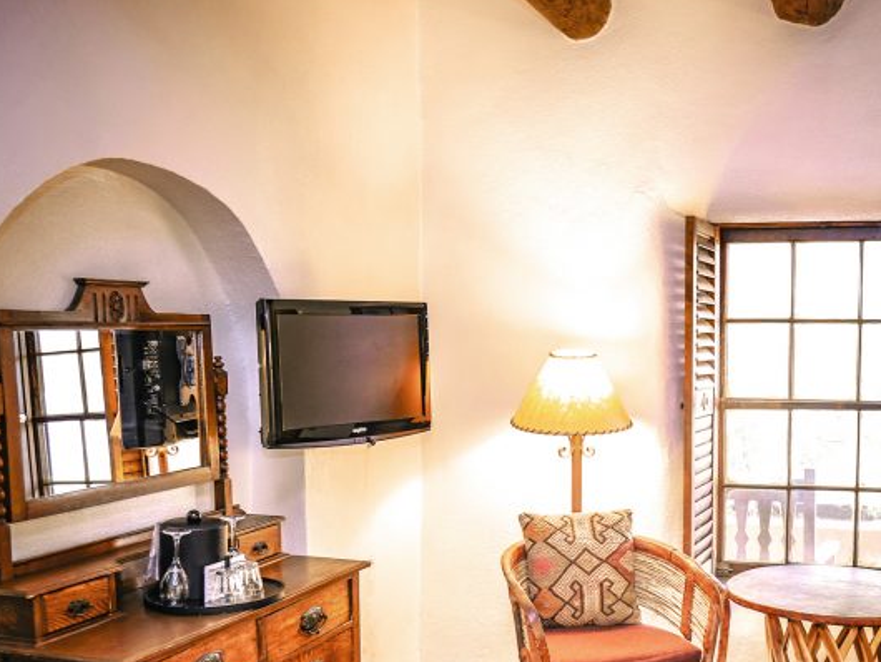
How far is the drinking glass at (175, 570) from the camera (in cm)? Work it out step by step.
Edges: (174, 531), (174, 607)
Physical span: about 20.1 cm
Span in pixels = 607 - 531 = 76 px
Focal length: about 1090 px
Depth = focal length * physical span / span in pixels = 1090 * 20.1 / 76 = 288.3 cm
